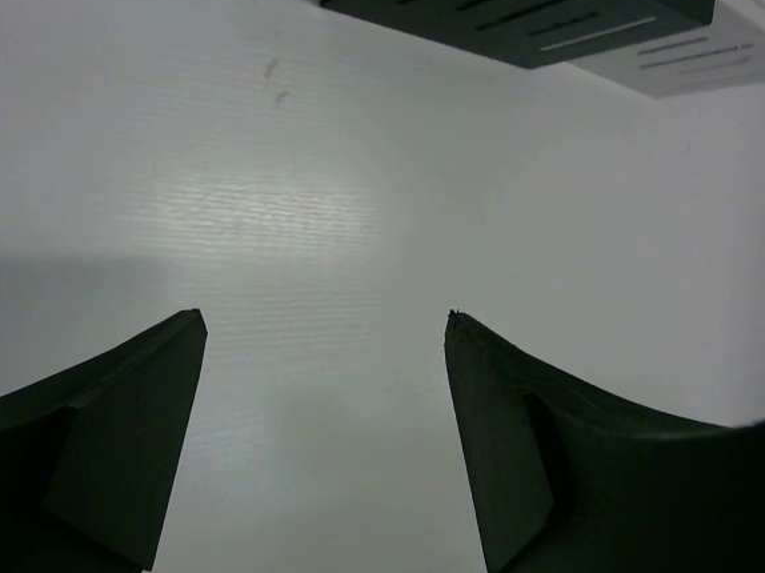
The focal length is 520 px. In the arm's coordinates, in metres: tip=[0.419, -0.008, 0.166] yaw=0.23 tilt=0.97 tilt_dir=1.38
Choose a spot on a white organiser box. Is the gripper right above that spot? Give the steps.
White organiser box: at (719, 56)
Where the gripper would land: (183, 288)
Gap right in the picture ≈ 0.372 m
Gap up in the picture ≈ 0.162 m
Picture right, in the arm's axes = (cos(yaw), sin(yaw)) = (cos(0.23), sin(0.23)) = (0.974, 0.228)
Picture up, in the arm's axes = (-sin(yaw), cos(yaw)) = (-0.228, 0.974)
Move = gap right × picture right + gap up × picture up = 0.372 × (0.974, 0.228) + 0.162 × (-0.228, 0.974) = (0.325, 0.243) m
New position = tip + move = (0.419, -0.008) + (0.325, 0.243) = (0.744, 0.235) m
Length of the move = √(0.325² + 0.243²) = 0.406 m
Lined up (within 0.02 m)? 0.406 ≥ 0.02, so no
